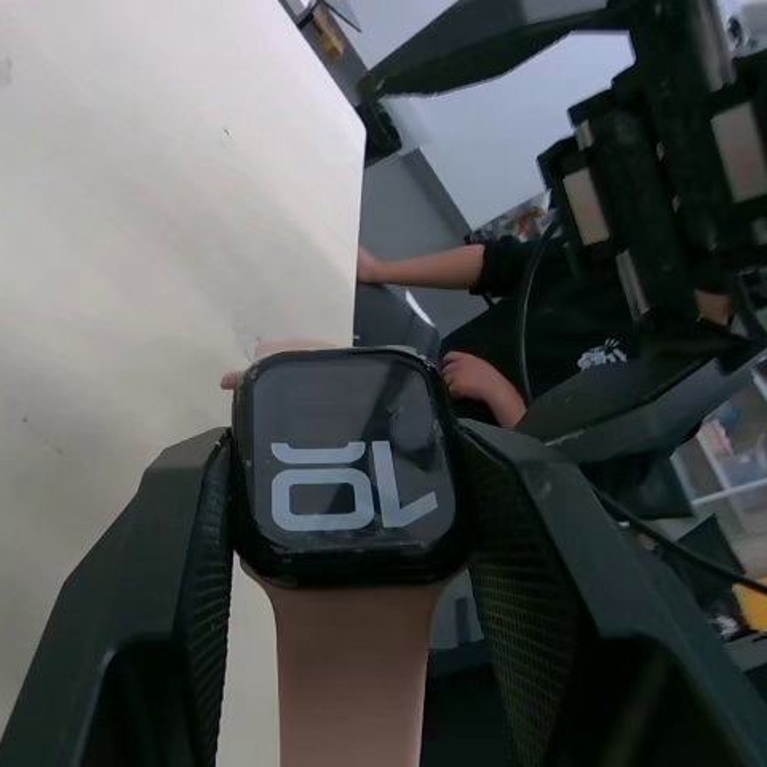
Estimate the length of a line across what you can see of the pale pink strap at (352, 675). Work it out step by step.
True size ≈ 2.2 cm
Edge pixels: (279, 675), (426, 677)
Size in the image = √((426 − 279)² + (677 − 675)²) = 147 px
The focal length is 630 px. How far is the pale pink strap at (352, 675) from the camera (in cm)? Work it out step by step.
Depth = focal length × true size / size in the image = 630 × 2.2 / 147 = 9.4 cm
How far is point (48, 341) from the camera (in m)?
0.163
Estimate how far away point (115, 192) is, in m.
0.210
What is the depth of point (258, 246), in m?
0.268
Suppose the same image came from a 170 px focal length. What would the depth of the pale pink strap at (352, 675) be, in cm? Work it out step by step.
Depth = focal length × true size / size in the image = 170 × 2.2 / 147 = 2.5 cm
